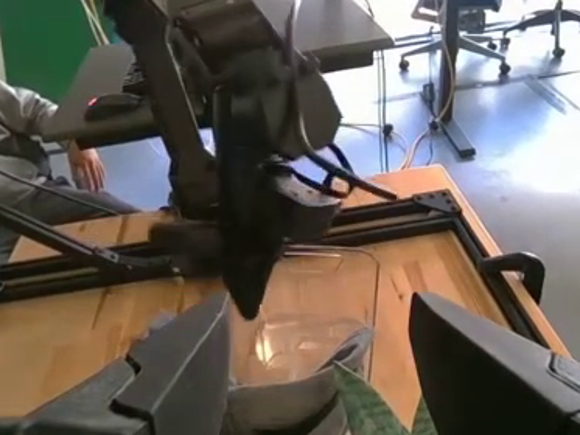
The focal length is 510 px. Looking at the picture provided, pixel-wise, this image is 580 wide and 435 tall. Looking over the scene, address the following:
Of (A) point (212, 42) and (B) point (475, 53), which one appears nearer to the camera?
(A) point (212, 42)

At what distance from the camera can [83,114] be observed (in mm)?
1248

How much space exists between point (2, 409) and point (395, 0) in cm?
347.9

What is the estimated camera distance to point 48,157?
6.135 feet

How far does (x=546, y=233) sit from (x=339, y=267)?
64.94 inches

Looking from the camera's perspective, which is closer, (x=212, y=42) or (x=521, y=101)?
(x=212, y=42)

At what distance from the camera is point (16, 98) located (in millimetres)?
1679

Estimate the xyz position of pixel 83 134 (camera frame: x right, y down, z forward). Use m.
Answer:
(-0.491, -0.197, 1.182)

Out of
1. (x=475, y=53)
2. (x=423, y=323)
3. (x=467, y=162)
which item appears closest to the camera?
(x=423, y=323)

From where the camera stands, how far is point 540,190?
231.6 cm

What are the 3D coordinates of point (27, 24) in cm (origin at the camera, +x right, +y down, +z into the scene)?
(-152.9, -112.5, 288.5)

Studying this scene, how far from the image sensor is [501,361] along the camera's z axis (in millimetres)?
72

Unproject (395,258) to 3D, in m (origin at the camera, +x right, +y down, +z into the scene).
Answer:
(0.155, 0.061, 0.740)

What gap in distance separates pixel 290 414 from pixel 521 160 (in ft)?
7.958

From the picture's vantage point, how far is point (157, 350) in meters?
0.074

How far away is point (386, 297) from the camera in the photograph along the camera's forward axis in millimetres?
679

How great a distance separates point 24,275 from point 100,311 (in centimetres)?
16.4

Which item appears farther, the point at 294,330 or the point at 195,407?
the point at 294,330

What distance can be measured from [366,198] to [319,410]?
484mm

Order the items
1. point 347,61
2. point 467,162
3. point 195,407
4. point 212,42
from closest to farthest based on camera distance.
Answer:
point 195,407, point 212,42, point 347,61, point 467,162

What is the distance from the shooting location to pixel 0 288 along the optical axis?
2.481ft

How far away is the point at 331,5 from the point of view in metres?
1.390

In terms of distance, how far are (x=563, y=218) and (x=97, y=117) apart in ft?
6.179
